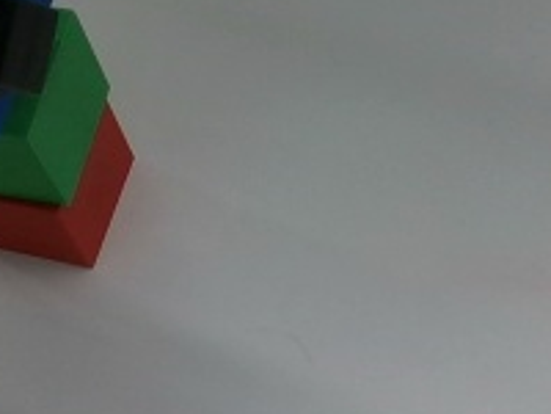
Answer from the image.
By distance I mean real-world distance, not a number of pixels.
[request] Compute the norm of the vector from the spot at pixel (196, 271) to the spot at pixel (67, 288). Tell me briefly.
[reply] Close to 49 millimeters.
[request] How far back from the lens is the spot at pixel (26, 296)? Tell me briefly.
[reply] It's about 472 millimeters away.
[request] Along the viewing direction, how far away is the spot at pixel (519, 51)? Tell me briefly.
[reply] Maybe 497 millimeters.
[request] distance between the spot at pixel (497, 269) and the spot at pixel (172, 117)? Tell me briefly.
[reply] Around 143 millimeters.
